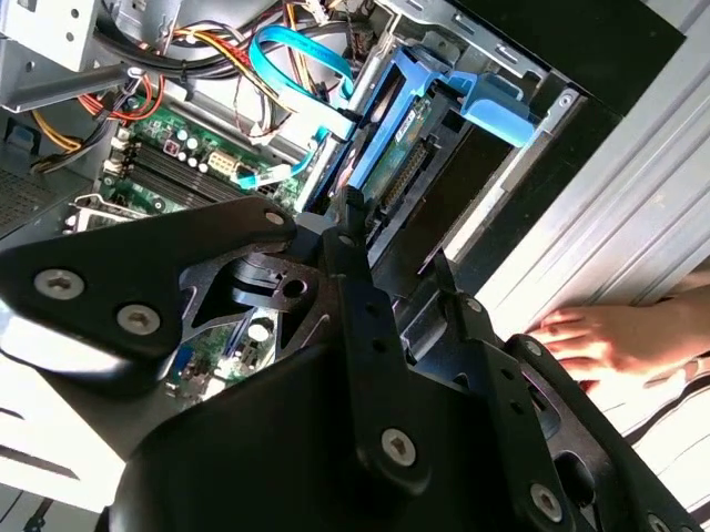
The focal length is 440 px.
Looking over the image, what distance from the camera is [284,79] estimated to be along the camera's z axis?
0.591 feet

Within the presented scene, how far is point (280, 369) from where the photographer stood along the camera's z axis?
7.7cm

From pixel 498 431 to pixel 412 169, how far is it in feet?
0.268

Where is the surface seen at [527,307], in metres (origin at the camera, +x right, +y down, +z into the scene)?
(0.178, 0.045, 0.449)

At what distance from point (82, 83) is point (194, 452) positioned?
0.284 meters

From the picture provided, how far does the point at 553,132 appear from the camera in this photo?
196 mm

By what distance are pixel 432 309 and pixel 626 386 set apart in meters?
0.379

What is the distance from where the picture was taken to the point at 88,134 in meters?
0.356

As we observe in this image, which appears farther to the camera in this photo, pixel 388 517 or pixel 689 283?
pixel 689 283

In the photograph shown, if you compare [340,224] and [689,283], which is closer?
[340,224]

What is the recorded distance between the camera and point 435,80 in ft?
0.460

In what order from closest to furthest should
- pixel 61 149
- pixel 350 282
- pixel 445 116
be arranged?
pixel 350 282 → pixel 445 116 → pixel 61 149

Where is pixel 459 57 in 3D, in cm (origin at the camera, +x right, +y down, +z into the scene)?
(4.8, -9.3, 19.6)

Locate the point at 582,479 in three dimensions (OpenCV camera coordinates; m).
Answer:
(0.049, 0.046, 0.093)

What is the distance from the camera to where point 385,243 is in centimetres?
14.1

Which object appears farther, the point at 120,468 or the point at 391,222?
the point at 391,222

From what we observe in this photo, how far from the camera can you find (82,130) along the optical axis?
0.355 metres

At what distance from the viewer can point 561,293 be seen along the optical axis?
439 millimetres

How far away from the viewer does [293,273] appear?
0.112 meters

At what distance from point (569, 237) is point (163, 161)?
0.366 meters

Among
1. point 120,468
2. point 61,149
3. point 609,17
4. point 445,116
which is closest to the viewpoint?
point 120,468

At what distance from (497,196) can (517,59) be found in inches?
2.41

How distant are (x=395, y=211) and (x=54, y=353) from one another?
9.8cm
